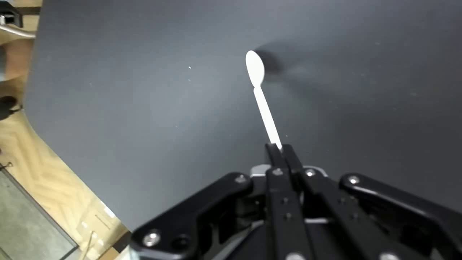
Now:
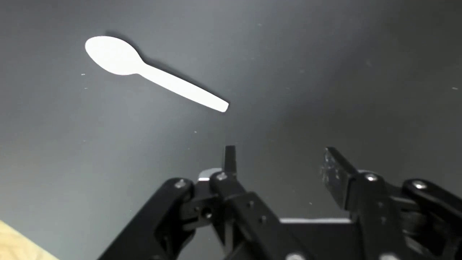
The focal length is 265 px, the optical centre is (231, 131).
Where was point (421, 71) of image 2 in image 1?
out of view
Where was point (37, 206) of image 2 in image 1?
[119, 176]
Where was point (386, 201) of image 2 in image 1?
on the gripper
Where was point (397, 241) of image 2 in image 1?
on the gripper
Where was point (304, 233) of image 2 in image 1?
on the gripper
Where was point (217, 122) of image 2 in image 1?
[311, 131]
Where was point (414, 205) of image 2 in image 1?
on the gripper
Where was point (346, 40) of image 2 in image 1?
out of view
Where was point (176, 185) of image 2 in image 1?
on the gripper
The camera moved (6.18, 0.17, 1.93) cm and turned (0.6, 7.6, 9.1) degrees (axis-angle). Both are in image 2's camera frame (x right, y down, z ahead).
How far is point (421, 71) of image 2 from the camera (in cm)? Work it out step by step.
Match in image 1: out of view, so can't triangulate
Depth ≈ 21.0 cm
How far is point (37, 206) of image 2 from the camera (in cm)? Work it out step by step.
Match in image 1: (119, 176)
Lens distortion: small
Corrected for the turn = (119, 176) rotated by (-0.6, -7.6, -9.1) degrees = (84, 203)
Shift in x = 84 - 37 = 47 px
Pixels from centre = 84 - 231 = -147 px
Depth = (focal length × move right - pixels from centre × move ahead) / shift = (265 × 6.18 - (-147) × 1.93) / 47 = (1637.7 - (-283.71)) / 47 = 1921.41 / 47 = 40.9 cm
